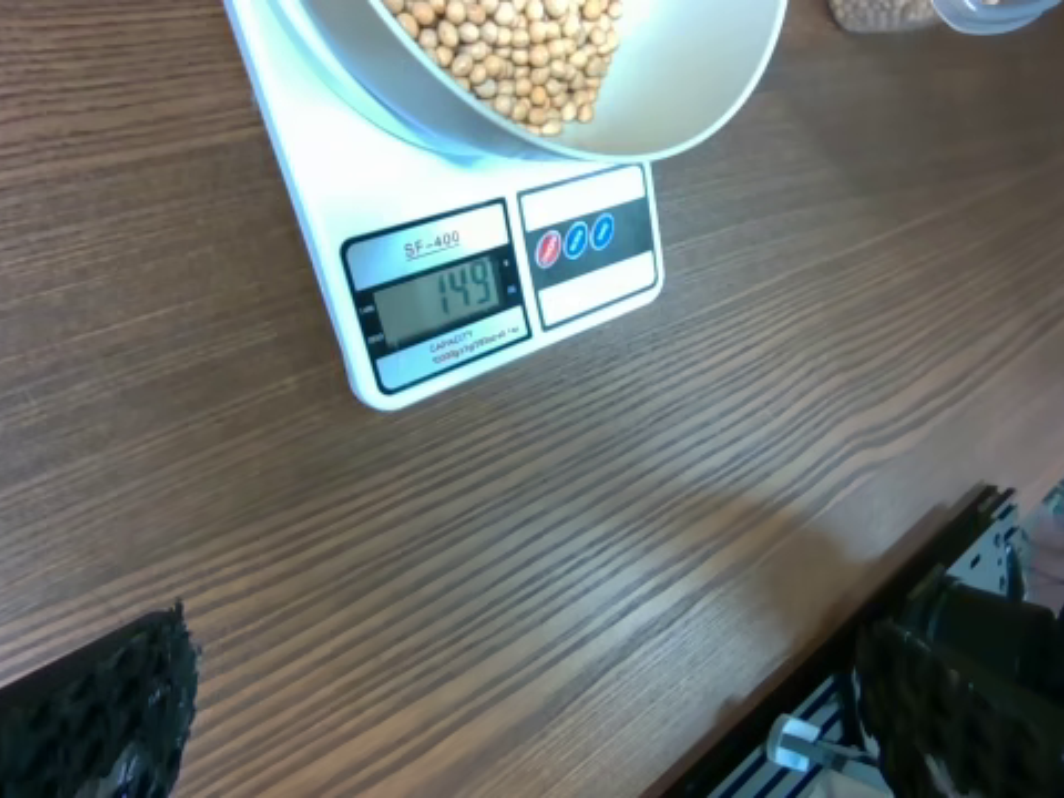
Input: Tell me the x, y and z of the display as seen from the camera, in centimeters, with x right, y down, z forward.
Output: (-3.5, -3.7, 26.0)
